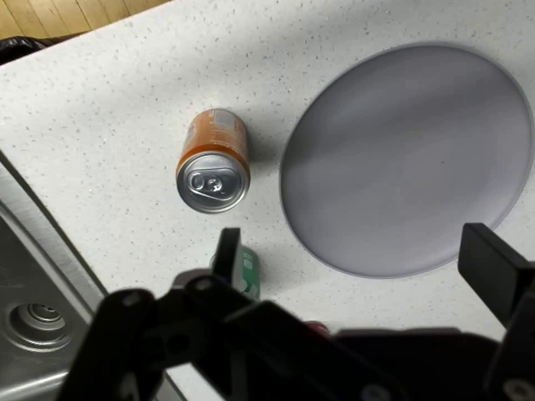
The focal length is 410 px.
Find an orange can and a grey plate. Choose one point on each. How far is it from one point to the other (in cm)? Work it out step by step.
Orange can: at (212, 166), depth ≈ 30.0 cm
Grey plate: at (408, 157), depth ≈ 42.2 cm
Difference in the image plane ≈ 18.5 cm
Depth difference = 42.2 - 30.0 = 12.2 cm
Total distance = sqrt(difference in the image plane^2 + depth difference^2) = sqrt(18.5^2 + 12.2^2) = 22.2 cm
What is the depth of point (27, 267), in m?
0.601
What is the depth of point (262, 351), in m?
0.085
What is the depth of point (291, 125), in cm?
39.8
